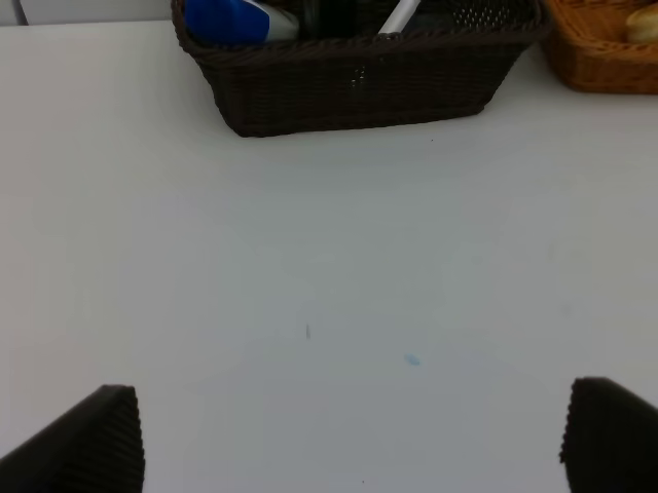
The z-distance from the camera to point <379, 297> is 44.0cm.
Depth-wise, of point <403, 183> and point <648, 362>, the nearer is point <648, 362>.
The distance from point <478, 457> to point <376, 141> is 27.6cm.
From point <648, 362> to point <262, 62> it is 33.7cm.
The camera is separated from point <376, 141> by 54.0cm.
